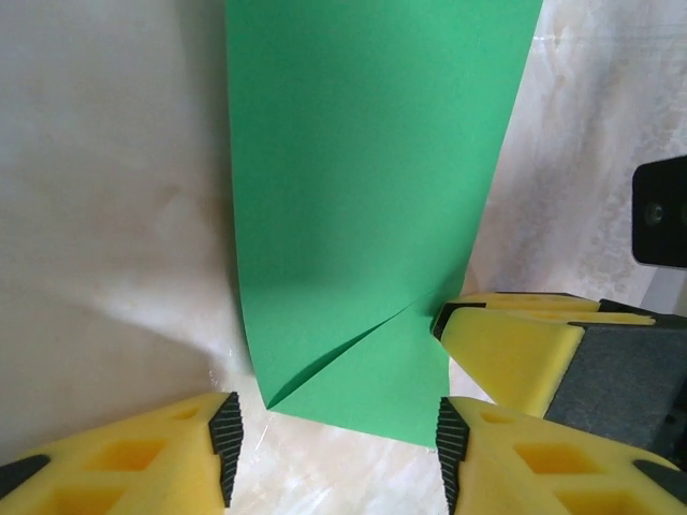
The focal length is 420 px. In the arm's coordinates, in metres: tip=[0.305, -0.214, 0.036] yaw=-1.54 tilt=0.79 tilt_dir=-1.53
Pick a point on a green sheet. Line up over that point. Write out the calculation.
Green sheet: pixel (373, 104)
Going straight down, the gripper lands at: (278, 368)
Offset right in the picture ≈ 0.029 m
Offset up in the picture ≈ 0.062 m
Picture right, in the arm's axes = (cos(yaw), sin(yaw)) = (cos(-1.54), sin(-1.54)) = (0.031, -1.000)
Picture up, in the arm's axes = (-sin(yaw), cos(yaw)) = (1.000, 0.031)
Move = offset right · picture right + offset up · picture up = 0.029 · (0.031, -1.000) + 0.062 · (1.000, 0.031) = (0.063, -0.027) m
Goal = tip + move = (0.305, -0.214) + (0.063, -0.027) = (0.368, -0.241) m
Length of the move = √(0.063² + (-0.027)²) = 0.069 m
Lined up before the move (within 0.02 m)? 0.069 ≥ 0.02, so no
